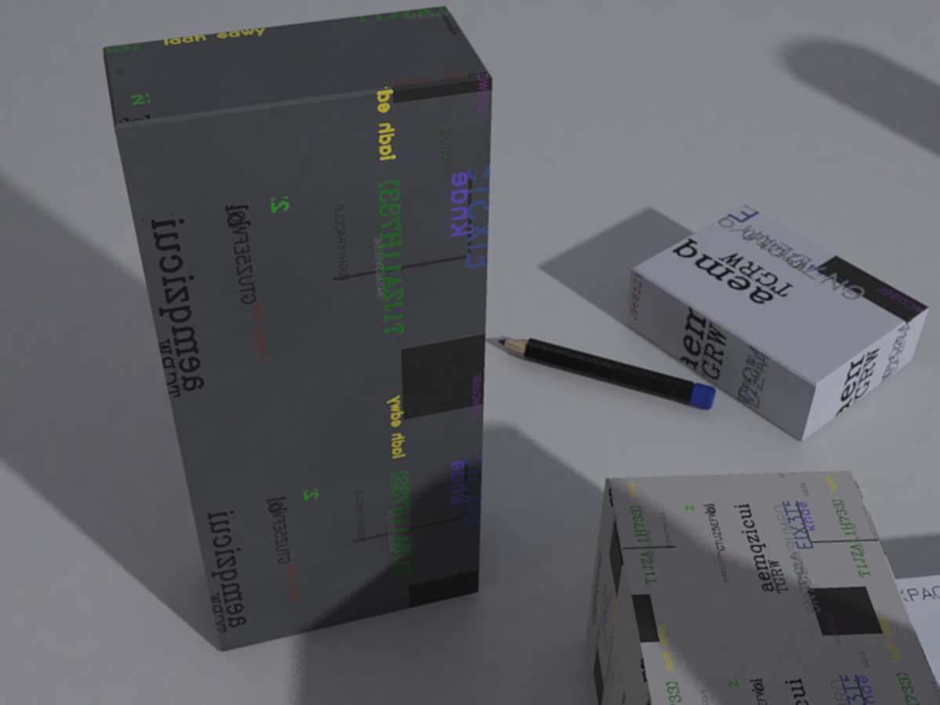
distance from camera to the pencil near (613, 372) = 463 mm
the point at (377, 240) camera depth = 291 mm
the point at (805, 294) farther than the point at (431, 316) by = 155 mm
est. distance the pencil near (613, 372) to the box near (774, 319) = 63 mm
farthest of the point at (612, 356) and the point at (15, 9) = The point at (15, 9)
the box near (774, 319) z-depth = 455 mm
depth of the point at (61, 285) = 511 mm
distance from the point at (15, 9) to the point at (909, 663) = 618 mm
